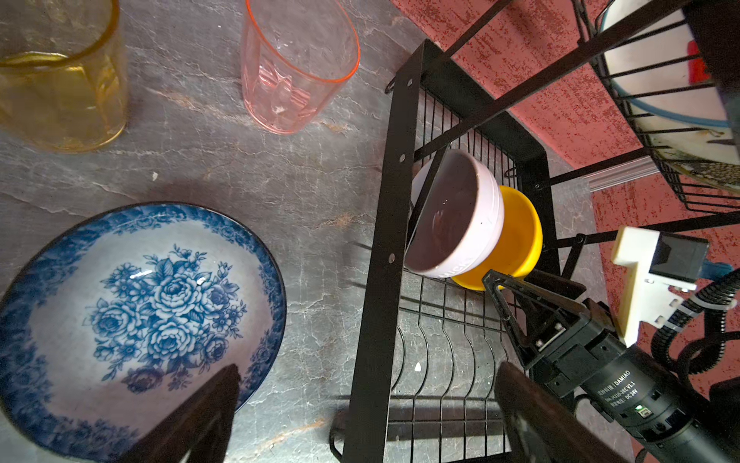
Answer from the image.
Where should a text box go to avoid covering the yellow bowl @ (x=512, y=257), right or left? Answer: left
Would panning the wrist camera slightly right bring the yellow bowl @ (x=512, y=257) nearer the image centre? Answer: yes
